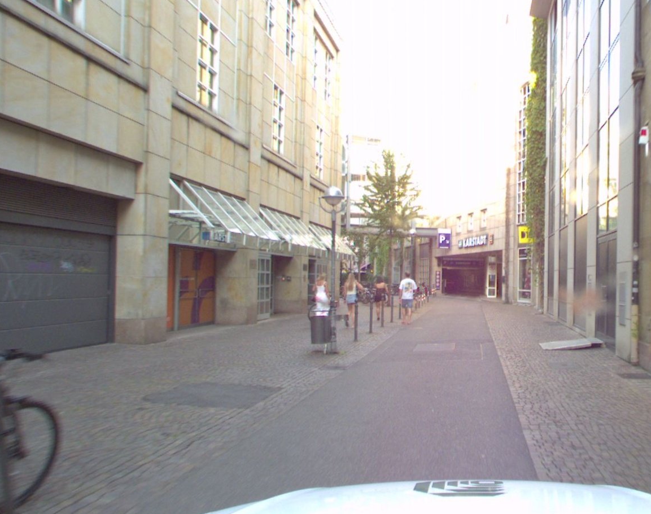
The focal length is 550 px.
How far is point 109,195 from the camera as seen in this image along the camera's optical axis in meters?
12.6

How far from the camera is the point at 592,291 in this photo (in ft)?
38.4

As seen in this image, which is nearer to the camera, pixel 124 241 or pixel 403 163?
pixel 124 241

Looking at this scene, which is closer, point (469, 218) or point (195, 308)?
point (195, 308)

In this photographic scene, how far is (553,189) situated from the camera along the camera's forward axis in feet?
63.2

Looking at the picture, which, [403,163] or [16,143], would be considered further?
[403,163]

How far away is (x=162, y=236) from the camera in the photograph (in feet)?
44.5

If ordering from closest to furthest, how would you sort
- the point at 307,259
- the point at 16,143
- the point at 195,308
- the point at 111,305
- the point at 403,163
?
the point at 16,143 → the point at 111,305 → the point at 195,308 → the point at 307,259 → the point at 403,163

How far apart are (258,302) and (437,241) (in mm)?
28993

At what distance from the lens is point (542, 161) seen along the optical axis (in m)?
21.6

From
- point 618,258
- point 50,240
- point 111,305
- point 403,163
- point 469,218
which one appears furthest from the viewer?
point 469,218

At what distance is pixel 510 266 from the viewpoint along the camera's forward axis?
3083cm

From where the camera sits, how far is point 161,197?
13518 mm

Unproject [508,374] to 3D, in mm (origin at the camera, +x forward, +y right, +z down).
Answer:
(8069, 2860, 1809)

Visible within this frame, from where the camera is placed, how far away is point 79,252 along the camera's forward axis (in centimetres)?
1234

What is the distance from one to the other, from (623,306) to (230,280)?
482 inches

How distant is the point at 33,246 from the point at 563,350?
1011 cm

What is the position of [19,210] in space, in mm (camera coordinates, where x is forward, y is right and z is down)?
(10793, -4972, -761)

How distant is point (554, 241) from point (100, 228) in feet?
47.0

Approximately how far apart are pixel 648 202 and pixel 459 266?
38.0 metres

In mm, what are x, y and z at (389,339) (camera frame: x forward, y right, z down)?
(13982, 1725, 2107)

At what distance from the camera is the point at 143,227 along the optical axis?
13048 mm

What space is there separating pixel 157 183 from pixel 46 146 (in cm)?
281
